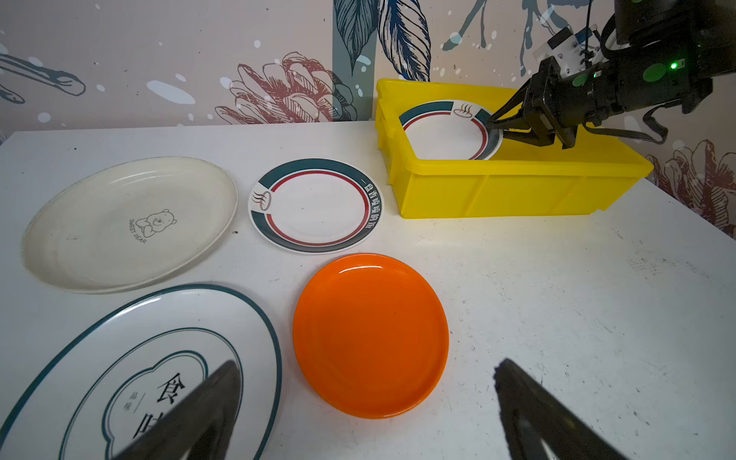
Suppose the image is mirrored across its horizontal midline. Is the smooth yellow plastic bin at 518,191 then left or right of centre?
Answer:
right
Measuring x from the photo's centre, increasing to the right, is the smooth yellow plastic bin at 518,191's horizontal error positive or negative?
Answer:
positive
